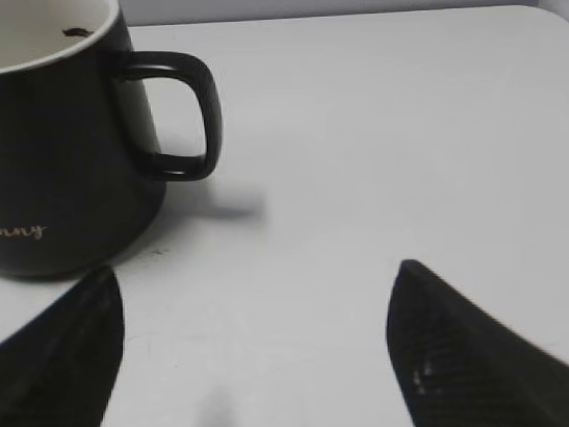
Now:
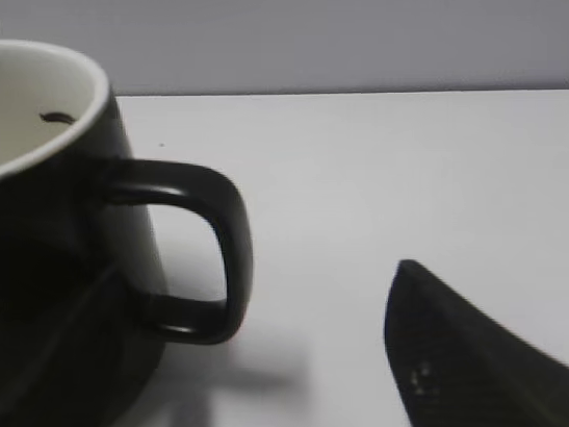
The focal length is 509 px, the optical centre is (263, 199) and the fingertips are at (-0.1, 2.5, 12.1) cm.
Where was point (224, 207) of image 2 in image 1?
[200, 77]
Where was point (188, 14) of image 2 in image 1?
out of view
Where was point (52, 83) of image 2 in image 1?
[72, 6]
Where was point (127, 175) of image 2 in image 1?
[135, 60]
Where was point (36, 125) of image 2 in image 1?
[60, 38]
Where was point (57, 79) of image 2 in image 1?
[77, 2]
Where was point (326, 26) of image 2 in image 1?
out of view
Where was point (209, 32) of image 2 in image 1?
out of view
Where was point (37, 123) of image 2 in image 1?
[61, 37]
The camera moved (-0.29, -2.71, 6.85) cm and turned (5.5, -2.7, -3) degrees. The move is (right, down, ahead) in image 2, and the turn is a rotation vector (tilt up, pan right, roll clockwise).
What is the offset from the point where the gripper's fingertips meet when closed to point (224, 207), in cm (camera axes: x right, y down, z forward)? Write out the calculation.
Same point in image 1: (200, 77)
Lens distortion: small
Without the rotation = (200, 77) rotated by (-5.5, 2.7, 3) degrees = (230, 126)
Disparity in y = 126 - 207 = -81 px
Pixels from centre = 126 - 199 = -73 px
Depth = (focal length * move down - pixels from centre * move ahead) / disparity = (509 * (-2.71) - (-73) * 6.85) / (-81) = (-1379.39 - (-500.05)) / (-81) = -879.34 / (-81) = 10.9 cm
Right of the camera = (x - centre x) * depth / focal length = (224 - 263) * 10.9 / 509 = -0.8 cm
Down from the camera = (y - centre y) * depth / focal length = (207 - 199) * 10.9 / 509 = 0.2 cm
From the fingertips = (right, down, depth) - fingertips = (-0.8, 0.2, 10.9) - (-0.1, 2.5, 12.1) = (-0.7, -2.3, -1.2) cm
Would the fingertips close on that exact spot? no
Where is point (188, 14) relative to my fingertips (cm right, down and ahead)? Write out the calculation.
Same point in image 1: out of view, so can't triangulate
Depth by eye ≈ 28.4 cm
Right of the camera = (x - centre x) * depth / focal length = (188 - 263) * 28.4 / 509 = -4.2 cm
Down from the camera = (y - centre y) * depth / focal length = (14 - 199) * 28.4 / 509 = -10.3 cm
From the fingertips = (right, down, depth) - fingertips = (-4.2, -10.3, 28.4) - (-0.1, 2.5, 12.1) = (-4.1, -12.8, 16.3) cm
Would the fingertips close on that exact spot? no
